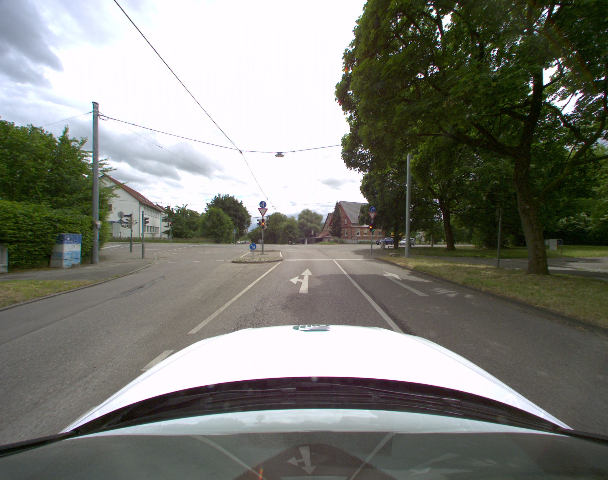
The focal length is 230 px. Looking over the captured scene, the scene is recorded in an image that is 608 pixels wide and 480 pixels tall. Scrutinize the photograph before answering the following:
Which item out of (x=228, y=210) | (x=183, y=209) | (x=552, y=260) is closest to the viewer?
(x=552, y=260)

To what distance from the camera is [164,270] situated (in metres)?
10.8

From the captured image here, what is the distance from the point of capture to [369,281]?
8.01m

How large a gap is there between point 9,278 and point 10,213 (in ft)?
9.58

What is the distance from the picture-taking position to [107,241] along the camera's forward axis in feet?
49.4

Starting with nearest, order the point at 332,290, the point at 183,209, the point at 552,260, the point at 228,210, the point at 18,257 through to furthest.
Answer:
the point at 332,290, the point at 18,257, the point at 552,260, the point at 183,209, the point at 228,210

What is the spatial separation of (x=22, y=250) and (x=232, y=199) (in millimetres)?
58583

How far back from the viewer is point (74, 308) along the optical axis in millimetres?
4987

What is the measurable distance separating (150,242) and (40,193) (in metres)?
26.3

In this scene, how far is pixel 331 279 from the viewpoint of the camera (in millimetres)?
8275

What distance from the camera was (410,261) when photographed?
13.6 meters

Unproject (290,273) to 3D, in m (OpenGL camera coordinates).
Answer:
(-0.76, -1.46, -9.74)

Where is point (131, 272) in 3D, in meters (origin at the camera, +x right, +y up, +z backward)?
(-7.79, -1.47, -10.02)

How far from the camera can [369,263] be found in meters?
14.2

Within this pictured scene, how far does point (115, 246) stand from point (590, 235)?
65302 millimetres

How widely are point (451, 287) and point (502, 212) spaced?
228 inches

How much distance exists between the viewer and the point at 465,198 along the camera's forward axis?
57.8 feet

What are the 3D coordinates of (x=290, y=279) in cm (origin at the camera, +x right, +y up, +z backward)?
(-64, -146, -830)

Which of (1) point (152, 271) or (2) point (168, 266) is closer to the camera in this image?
(1) point (152, 271)

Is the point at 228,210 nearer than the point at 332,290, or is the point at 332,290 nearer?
the point at 332,290

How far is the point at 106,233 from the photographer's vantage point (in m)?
14.7

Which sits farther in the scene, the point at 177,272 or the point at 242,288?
the point at 177,272

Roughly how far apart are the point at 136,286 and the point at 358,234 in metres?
50.5
